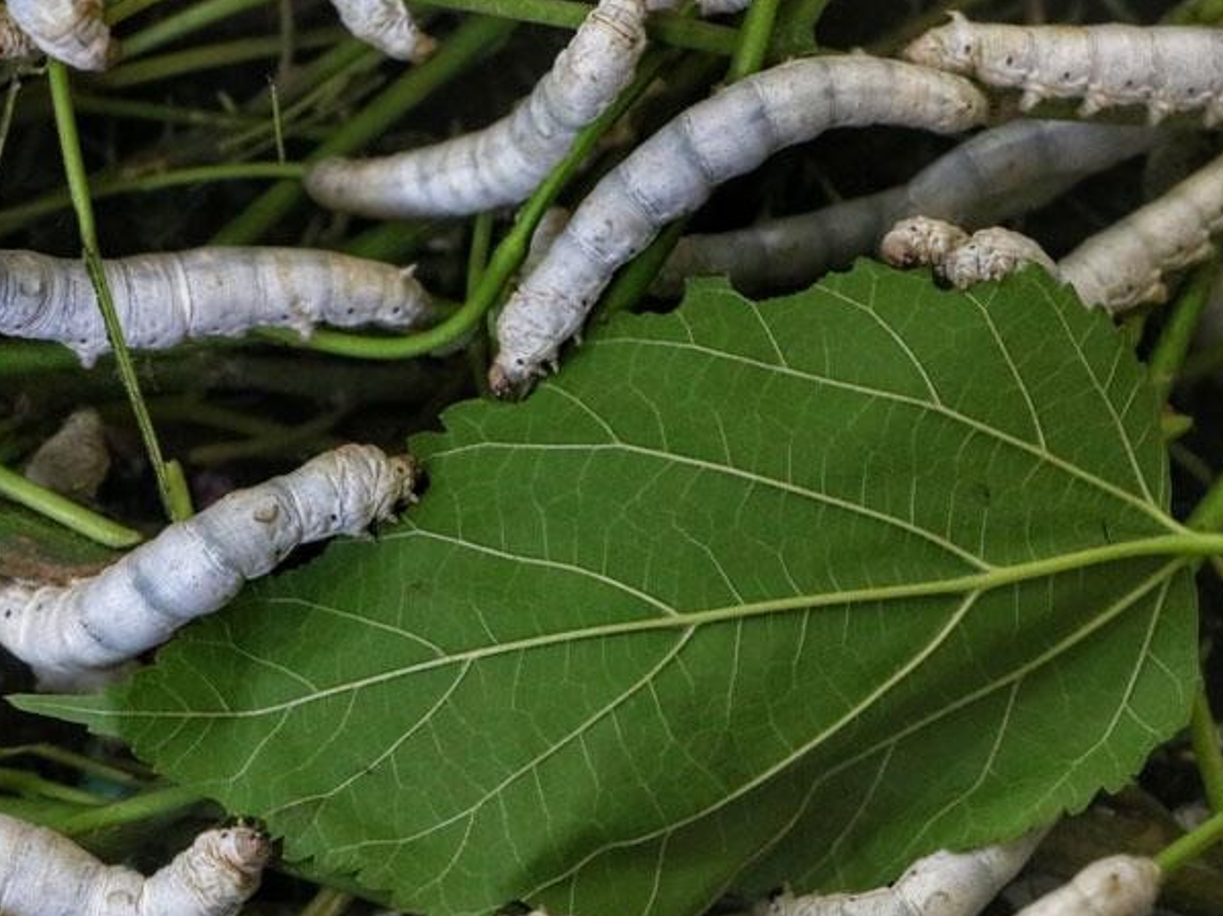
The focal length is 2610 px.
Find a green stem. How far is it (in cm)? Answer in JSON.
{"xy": [103, 294], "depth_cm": 26.2}
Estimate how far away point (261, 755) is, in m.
0.255
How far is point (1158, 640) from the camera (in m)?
0.268
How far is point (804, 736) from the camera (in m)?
0.262
